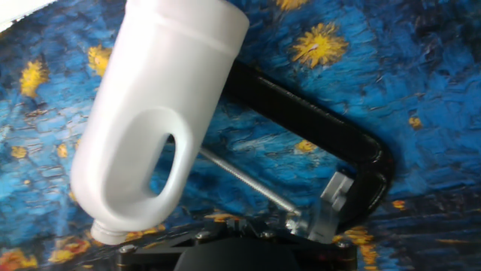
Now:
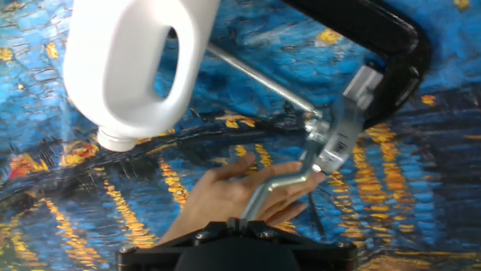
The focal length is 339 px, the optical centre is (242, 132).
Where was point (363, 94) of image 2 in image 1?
[337, 197]
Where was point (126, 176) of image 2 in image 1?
out of view
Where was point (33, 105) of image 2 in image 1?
[35, 199]
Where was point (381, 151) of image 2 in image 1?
[361, 254]
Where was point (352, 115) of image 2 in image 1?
[328, 216]
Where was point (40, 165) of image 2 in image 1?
[30, 260]
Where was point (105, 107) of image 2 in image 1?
[103, 201]
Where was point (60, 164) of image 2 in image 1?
[50, 260]
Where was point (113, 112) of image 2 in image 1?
[110, 206]
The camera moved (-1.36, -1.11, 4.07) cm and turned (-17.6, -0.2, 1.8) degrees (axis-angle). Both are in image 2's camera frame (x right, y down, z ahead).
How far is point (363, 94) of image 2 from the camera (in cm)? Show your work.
Same point in image 1: (337, 197)
Lens distortion: small
With the camera's turn undone = (337, 197) rotated by (17.6, 0.2, -1.8) degrees = (338, 89)
Shift in x = 338 - 363 = -25 px
Pixels from centre = 338 - 242 = 96 px
Depth = (focal length * move right - pixels from centre * move ahead) / shift = (339 * (-1.36) - 96 * 4.07) / (-25) = (-461.04 - 390.72) / (-25) = -851.76 / (-25) = 34.1 cm
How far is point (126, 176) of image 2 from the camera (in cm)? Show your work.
Same point in image 1: out of view, so can't triangulate
Estimated depth ≈ 51.7 cm
